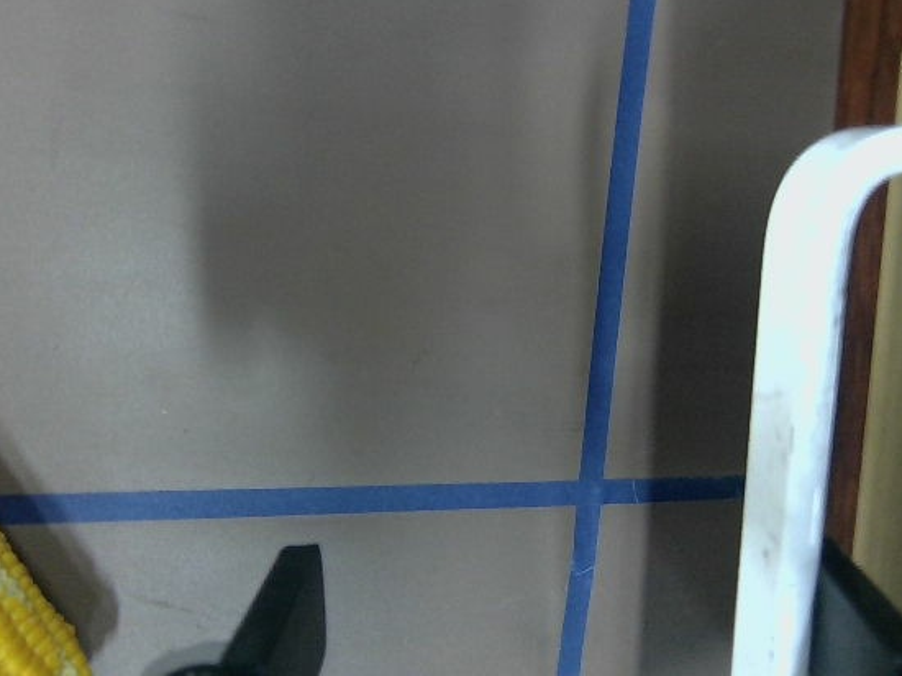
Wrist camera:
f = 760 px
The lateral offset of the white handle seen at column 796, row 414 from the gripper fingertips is 0.04 meters to the right.
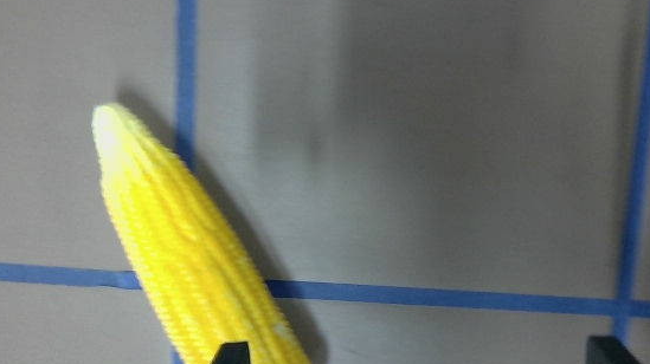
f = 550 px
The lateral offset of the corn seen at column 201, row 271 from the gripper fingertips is 0.09 meters to the left.
